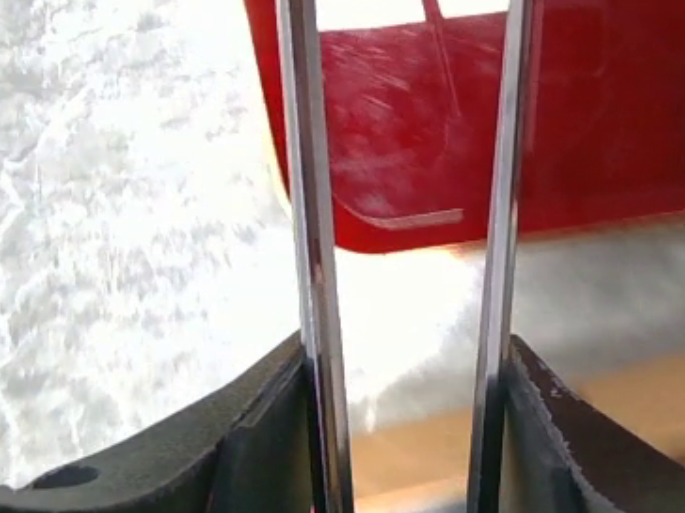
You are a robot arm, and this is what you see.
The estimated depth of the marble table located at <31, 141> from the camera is 25.8 centimeters.
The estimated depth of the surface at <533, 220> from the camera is 21.1 centimeters.
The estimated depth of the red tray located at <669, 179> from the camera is 20.2 centimeters.
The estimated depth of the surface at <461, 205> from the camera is 22.2 centimeters.
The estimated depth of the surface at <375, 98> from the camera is 22.0 centimeters.
